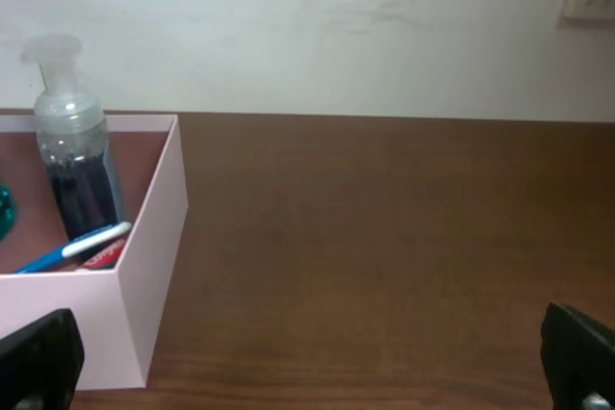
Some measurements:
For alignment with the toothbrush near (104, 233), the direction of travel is left.
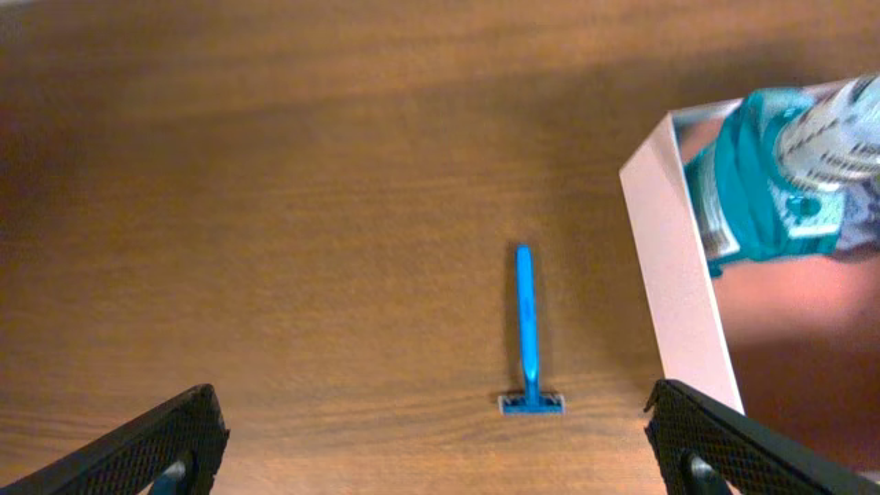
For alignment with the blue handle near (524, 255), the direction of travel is right.
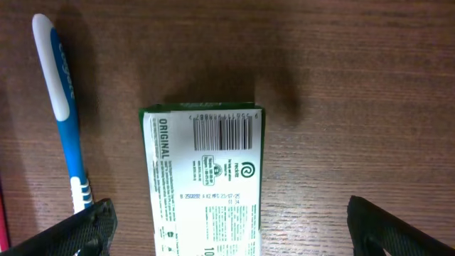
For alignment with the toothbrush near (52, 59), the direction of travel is left.
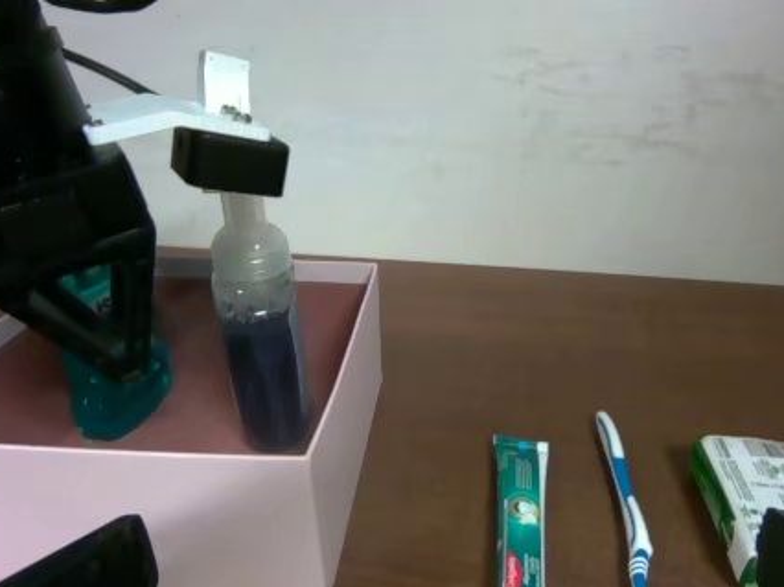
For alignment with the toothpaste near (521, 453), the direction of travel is right.
